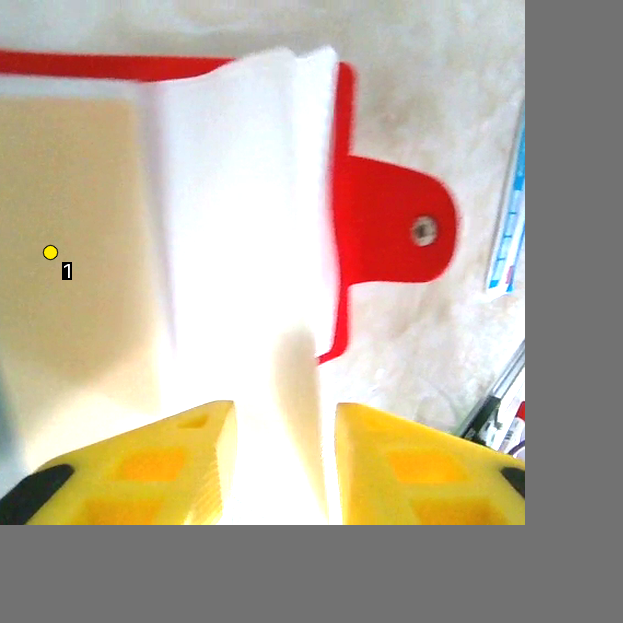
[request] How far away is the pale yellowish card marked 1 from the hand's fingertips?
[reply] Approximately 2.5 inches.
